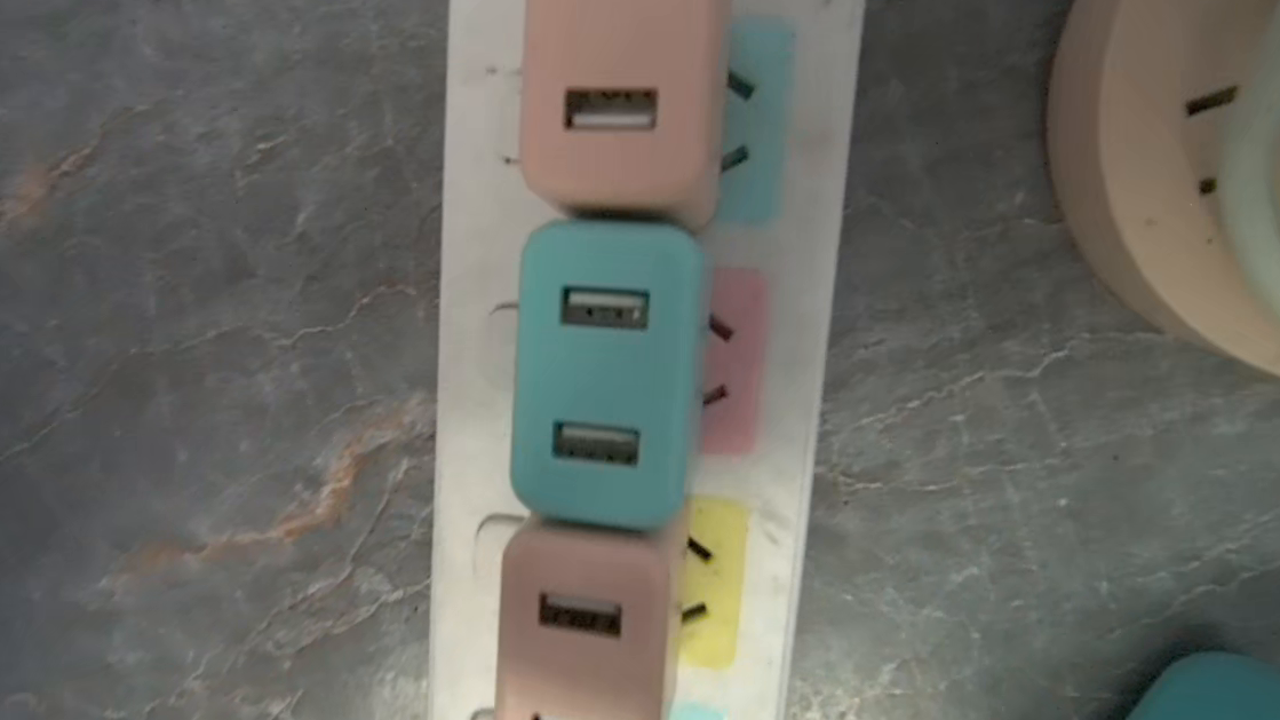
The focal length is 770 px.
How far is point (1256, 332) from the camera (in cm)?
13.4
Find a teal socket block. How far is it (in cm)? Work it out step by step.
Pixel: (612, 281)
Endpoints: (516, 369), (699, 379)
Size in pixels = √((699 − 516)² + (379 − 369)²) = 183 px
Real size ≈ 2.6 cm
Depth = focal length × real size ÷ size in pixels = 770 × 2.6 ÷ 183 = 10.9 cm
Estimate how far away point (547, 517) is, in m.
0.119
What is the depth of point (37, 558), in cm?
22.5
